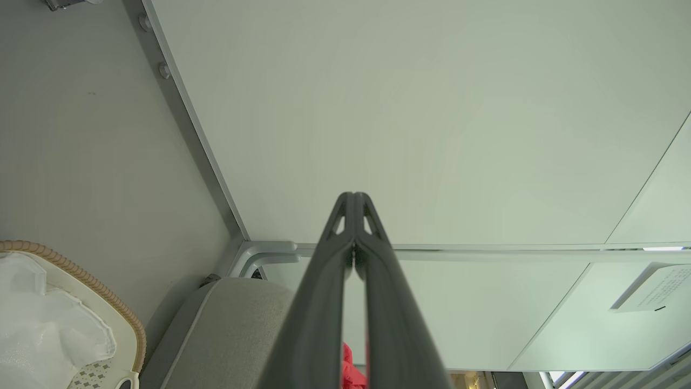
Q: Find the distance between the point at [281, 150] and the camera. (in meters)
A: Close to 0.706m.
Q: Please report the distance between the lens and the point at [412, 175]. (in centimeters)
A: Looks like 71.8cm.
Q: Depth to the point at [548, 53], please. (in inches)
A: Close to 19.9in.
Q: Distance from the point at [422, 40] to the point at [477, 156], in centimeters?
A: It's about 30.3cm.
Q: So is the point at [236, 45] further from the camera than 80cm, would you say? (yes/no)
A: no
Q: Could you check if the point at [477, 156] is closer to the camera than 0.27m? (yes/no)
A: no
